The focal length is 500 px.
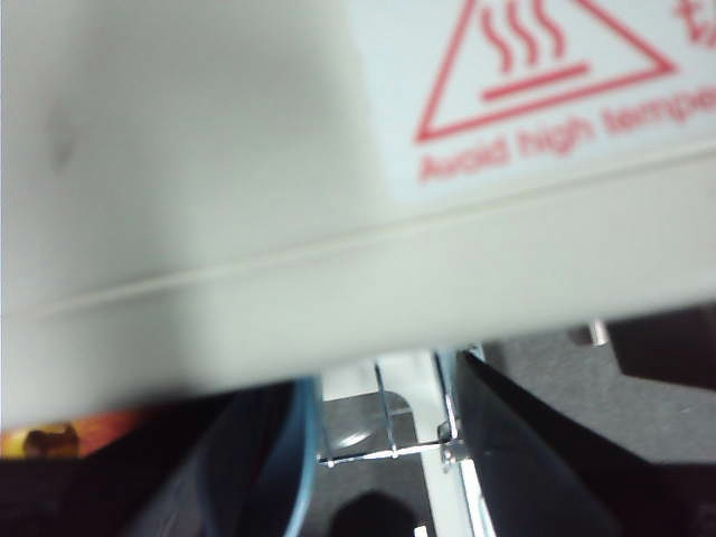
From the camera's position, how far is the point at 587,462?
0.080 metres

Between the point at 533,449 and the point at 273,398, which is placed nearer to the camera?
the point at 533,449

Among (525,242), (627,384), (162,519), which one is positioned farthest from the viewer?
(627,384)

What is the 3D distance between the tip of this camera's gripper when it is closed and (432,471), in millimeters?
93

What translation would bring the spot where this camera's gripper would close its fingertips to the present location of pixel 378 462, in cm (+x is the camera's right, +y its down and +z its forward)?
(0.6, 7.1, 11.6)

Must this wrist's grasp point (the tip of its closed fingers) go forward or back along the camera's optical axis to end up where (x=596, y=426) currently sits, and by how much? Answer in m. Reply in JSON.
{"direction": "forward", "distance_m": 0.100}

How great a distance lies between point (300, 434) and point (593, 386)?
6.60 inches

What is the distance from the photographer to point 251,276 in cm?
4.8

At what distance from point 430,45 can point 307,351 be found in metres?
0.030

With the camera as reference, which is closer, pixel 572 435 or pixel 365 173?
pixel 365 173

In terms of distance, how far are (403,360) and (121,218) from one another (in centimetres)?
17.1

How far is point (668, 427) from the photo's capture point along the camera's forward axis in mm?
229

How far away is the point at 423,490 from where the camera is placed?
0.243 metres

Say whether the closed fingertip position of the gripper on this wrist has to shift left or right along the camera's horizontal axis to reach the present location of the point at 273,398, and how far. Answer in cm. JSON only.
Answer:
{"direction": "left", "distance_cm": 2.3}

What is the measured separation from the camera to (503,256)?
0.044 metres

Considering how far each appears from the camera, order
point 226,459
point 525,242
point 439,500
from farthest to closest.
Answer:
1. point 439,500
2. point 226,459
3. point 525,242

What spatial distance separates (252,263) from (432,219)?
0.018 meters

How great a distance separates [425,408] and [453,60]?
18.2 centimetres

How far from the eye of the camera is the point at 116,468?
6.4cm

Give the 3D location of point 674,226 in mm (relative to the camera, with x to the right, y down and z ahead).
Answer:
(26, -3, 42)

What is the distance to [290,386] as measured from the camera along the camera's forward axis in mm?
124

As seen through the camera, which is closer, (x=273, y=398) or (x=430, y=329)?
(x=430, y=329)

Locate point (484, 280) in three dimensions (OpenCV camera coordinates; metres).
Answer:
(0.010, 0.001, 0.045)

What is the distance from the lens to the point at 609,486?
68 mm

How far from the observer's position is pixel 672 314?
3.32 inches

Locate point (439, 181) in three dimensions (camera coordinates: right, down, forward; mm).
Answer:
(6, -8, 45)

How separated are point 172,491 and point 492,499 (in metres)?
0.066
